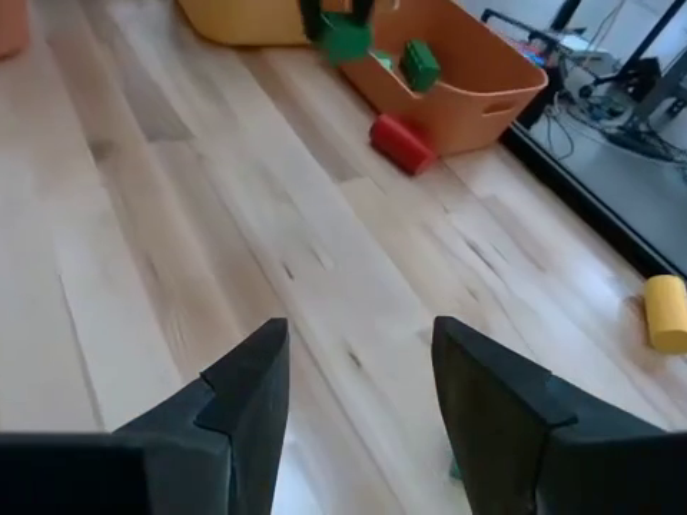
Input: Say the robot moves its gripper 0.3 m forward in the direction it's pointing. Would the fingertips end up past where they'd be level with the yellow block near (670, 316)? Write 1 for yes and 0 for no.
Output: 1
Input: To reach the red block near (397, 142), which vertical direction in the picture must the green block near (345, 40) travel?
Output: down
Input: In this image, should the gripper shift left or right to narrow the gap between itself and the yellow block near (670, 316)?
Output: right
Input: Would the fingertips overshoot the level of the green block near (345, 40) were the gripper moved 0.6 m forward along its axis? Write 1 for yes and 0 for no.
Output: 1
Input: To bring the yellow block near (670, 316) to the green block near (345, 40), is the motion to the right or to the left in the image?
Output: left
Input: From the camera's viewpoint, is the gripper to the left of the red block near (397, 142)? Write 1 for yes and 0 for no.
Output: 1
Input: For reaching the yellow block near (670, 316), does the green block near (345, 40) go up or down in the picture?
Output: down
